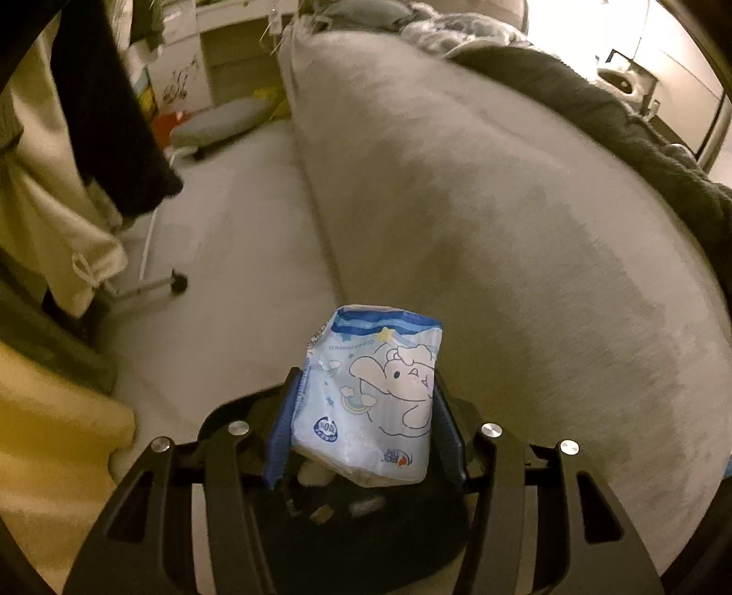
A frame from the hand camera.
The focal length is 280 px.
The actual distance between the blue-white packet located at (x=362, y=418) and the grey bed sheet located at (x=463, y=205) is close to 6.0 inches.
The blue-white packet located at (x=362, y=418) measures 2.0 inches across.
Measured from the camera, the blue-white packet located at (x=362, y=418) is 3.8 inches away.
